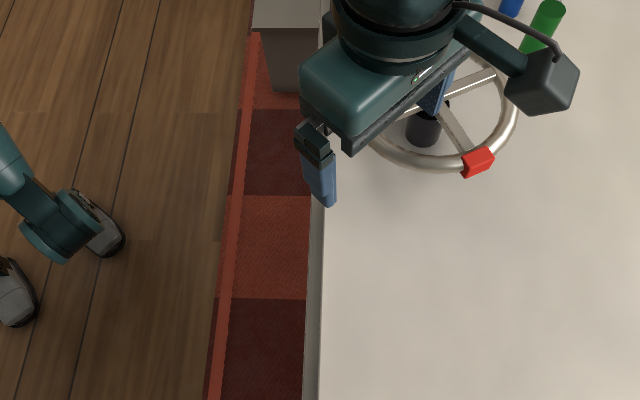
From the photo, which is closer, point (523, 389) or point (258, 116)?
point (523, 389)

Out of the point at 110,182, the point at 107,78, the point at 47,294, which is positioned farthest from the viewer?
the point at 107,78

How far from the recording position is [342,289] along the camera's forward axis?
428 mm

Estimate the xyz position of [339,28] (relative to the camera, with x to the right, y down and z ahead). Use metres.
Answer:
(0.010, -0.087, 0.240)

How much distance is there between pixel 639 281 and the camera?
420 mm

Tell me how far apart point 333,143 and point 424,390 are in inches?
9.83

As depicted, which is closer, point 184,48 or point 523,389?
point 523,389

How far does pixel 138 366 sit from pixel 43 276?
364 millimetres

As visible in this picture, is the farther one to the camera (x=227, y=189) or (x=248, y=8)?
(x=248, y=8)

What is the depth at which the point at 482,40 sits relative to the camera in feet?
0.75

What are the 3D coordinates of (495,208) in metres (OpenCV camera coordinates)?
(0.169, 0.008, 0.454)

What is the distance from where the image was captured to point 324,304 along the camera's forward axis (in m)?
0.42

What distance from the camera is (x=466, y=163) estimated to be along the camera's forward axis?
1.295ft

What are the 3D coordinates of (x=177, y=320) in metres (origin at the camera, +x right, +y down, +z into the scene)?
(-0.354, 0.299, 1.169)

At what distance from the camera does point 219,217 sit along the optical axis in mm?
1278

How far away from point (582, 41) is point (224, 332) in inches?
37.02

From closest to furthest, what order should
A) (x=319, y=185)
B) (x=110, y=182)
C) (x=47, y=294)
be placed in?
(x=319, y=185) → (x=47, y=294) → (x=110, y=182)

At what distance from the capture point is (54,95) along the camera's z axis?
1468mm

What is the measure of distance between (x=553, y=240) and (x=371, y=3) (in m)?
0.32

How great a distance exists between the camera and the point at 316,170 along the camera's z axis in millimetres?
304

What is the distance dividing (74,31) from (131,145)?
0.52 m

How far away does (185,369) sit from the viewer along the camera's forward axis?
3.680 ft

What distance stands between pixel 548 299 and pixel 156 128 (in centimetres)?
124.1
